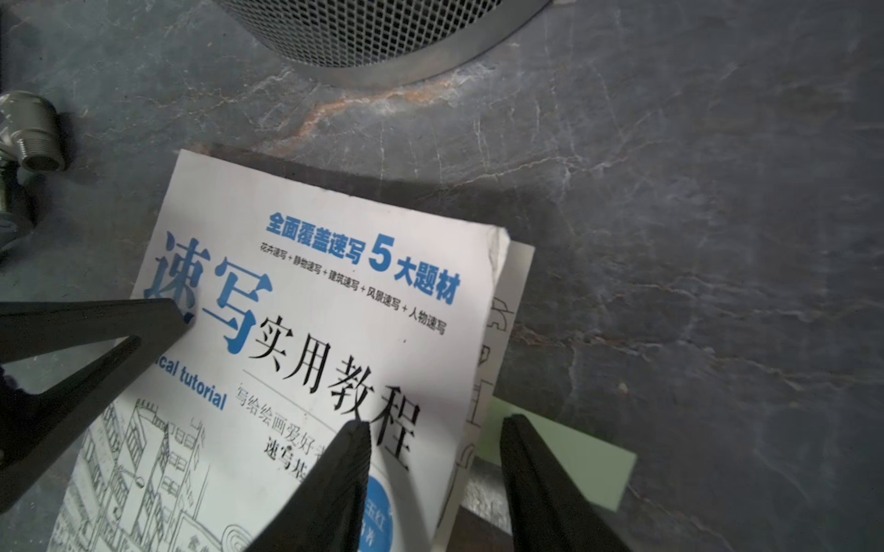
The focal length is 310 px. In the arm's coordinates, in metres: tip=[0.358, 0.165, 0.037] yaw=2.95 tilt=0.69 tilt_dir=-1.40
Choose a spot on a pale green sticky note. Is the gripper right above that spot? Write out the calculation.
Pale green sticky note: pixel (596, 462)
Spot straight below the gripper: (438, 443)
Error right in the image: about 0.049 m
Error up in the image: about -0.009 m
Image right, in the arm's axes = (cos(yaw), sin(yaw)) = (cos(2.95), sin(2.95)) = (-0.982, 0.190)
Image up, in the arm's axes = (-sin(yaw), cos(yaw)) = (-0.190, -0.982)
Move = error right * image right + error up * image up = 0.049 * (-0.982, 0.190) + (-0.009) * (-0.190, -0.982) = (-0.046, 0.018) m
Goal = tip + move = (0.358, 0.165) + (-0.046, 0.018) = (0.312, 0.183) m
Distance to move = sqrt((-0.046)^2 + 0.018^2) = 0.049 m
Lined up (within 0.02 m)? 0.049 >= 0.02, so no
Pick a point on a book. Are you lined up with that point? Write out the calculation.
Book: pixel (333, 294)
Spot straight below the gripper: (438, 443)
Error right in the image: about -0.044 m
Error up in the image: about 0.045 m
Image right, in the arm's axes = (cos(yaw), sin(yaw)) = (cos(2.95), sin(2.95)) = (-0.982, 0.190)
Image up, in the arm's axes = (-sin(yaw), cos(yaw)) = (-0.190, -0.982)
Move = error right * image right + error up * image up = -0.044 * (-0.982, 0.190) + 0.045 * (-0.190, -0.982) = (0.035, -0.053) m
Goal = tip + move = (0.358, 0.165) + (0.035, -0.053) = (0.393, 0.112) m
Distance to move = sqrt(0.035^2 + (-0.053)^2) = 0.064 m
Lined up (within 0.02 m)? 0.064 >= 0.02, so no
